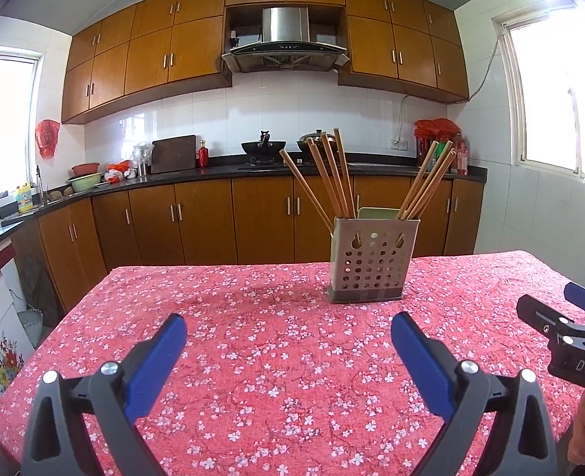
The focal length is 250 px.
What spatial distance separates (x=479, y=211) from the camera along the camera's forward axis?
5.350 ft

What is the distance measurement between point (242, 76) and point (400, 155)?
1556 mm

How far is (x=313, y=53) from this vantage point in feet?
4.541

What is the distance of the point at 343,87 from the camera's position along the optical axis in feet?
6.022

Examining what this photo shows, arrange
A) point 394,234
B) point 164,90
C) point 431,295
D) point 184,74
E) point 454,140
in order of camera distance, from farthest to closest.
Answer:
point 454,140, point 164,90, point 184,74, point 431,295, point 394,234

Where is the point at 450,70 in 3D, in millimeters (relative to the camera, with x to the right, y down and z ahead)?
(1347, -1442, 1433)

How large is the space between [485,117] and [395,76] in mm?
831

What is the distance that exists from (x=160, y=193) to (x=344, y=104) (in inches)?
64.05

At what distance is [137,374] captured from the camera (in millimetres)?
61

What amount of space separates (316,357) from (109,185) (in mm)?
2090

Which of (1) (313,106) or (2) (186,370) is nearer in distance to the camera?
(2) (186,370)

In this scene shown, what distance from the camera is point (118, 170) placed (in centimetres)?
180.5

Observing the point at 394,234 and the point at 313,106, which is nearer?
the point at 394,234

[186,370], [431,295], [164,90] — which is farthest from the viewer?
[164,90]

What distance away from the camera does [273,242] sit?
1.628 metres

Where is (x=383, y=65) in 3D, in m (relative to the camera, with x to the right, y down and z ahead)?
(0.686, -1.299, 1.444)

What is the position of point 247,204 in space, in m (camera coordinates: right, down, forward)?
(-0.285, -0.213, 1.535)

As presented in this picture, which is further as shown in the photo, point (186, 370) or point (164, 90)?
point (164, 90)

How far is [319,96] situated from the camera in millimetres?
1855

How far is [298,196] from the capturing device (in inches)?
60.62

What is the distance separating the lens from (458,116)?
5.712ft

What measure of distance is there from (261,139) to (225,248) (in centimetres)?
75.8

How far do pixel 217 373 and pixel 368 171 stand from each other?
150.4 cm
